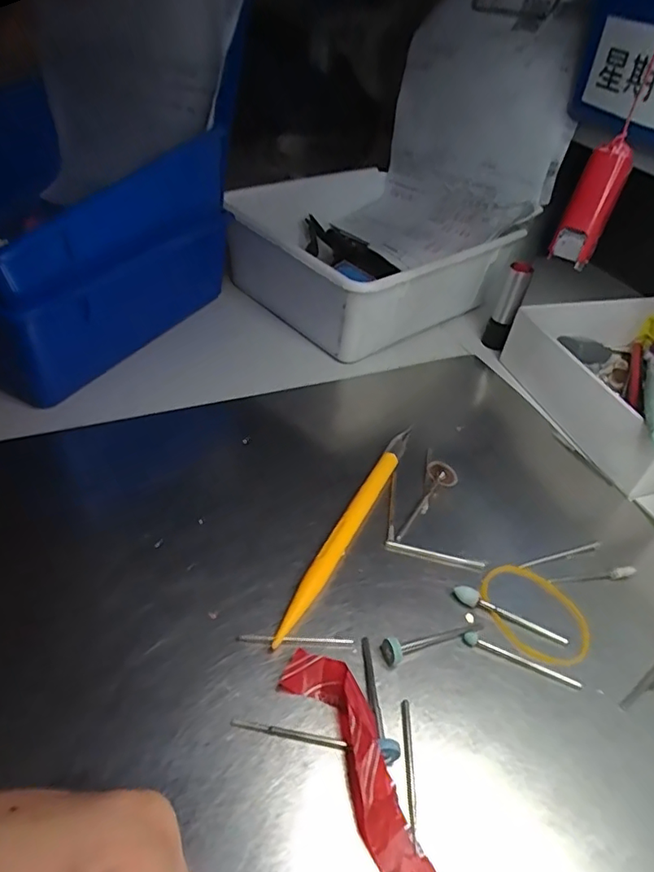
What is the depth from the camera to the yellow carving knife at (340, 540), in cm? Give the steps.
Edges: (408, 428), (272, 650)
Actual span parallel to the image plane ≈ 11.8 cm
Apparent span = √((408 − 272)² + (650 − 428)²) = 260 px
Focal length ≈ 540 px
Depth = focal length × actual span ÷ apparent span = 540 × 11.8 ÷ 260 = 24.5 cm
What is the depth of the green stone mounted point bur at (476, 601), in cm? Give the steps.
Edges: (453, 589), (566, 646)
Actual span parallel to the image plane ≈ 5.1 cm
Apparent span = √((566 − 453)² + (646 − 589)²) = 127 px
Depth = focal length × actual span ÷ apparent span = 540 × 5.1 ÷ 127 = 21.7 cm
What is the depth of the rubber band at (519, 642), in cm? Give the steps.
Edges: (486, 573), (585, 658)
Actual span parallel to the image plane ≈ 5.4 cm
Apparent span = √((585 − 486)² + (658 − 573)²) = 130 px
Depth = focal length × actual span ÷ apparent span = 540 × 5.4 ÷ 130 = 22.4 cm
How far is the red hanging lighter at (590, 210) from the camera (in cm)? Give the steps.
Edges: (623, 134), (566, 260)
Actual span parallel to the image plane ≈ 5.5 cm
Apparent span = √((623 − 566)² + (260 − 134)²) = 138 px
Depth = focal length × actual span ÷ apparent span = 540 × 5.5 ÷ 138 = 21.5 cm
